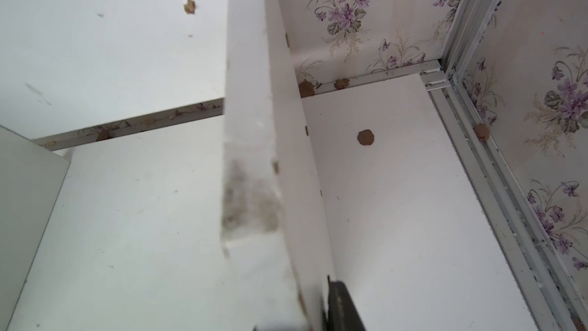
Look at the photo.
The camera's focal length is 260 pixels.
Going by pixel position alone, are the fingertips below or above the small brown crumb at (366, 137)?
Below.
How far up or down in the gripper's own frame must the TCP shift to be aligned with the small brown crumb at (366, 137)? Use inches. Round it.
Down 4 in.
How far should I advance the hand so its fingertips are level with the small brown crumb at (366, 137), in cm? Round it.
36 cm.
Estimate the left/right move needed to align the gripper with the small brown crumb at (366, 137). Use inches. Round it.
Right 4 in.
